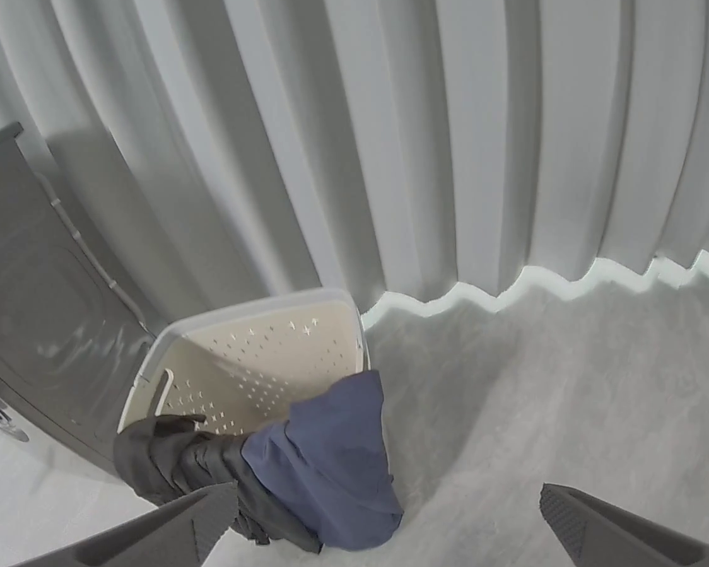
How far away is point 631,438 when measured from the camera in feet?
1.615

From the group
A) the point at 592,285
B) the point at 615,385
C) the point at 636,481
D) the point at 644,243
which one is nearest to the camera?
the point at 636,481

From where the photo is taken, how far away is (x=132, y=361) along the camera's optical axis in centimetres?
77.8

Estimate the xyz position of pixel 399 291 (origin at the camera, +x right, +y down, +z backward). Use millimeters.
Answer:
(134, 22, -968)

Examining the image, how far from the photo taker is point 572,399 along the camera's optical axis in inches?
23.94

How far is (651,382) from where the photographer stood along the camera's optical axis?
567mm

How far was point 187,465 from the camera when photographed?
369 mm

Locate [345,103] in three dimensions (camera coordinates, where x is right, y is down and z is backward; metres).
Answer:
(-0.024, -0.394, -0.674)

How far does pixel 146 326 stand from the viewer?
2.823 ft

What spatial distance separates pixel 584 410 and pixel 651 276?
60.6cm

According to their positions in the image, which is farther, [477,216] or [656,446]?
[477,216]

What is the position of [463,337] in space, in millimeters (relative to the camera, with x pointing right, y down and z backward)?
(292, 143, -837)

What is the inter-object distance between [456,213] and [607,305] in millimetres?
524

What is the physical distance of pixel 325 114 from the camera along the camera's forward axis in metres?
0.658

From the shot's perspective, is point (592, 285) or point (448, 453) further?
point (592, 285)

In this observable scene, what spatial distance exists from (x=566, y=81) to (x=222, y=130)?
29.19 inches

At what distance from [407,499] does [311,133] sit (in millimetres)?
765

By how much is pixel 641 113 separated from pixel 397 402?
0.923 meters

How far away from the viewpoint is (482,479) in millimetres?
536

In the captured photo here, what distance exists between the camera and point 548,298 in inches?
34.13

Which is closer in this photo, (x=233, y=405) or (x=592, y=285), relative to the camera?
(x=233, y=405)

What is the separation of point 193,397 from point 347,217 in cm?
52.8

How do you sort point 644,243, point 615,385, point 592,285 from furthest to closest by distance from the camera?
point 592,285, point 644,243, point 615,385
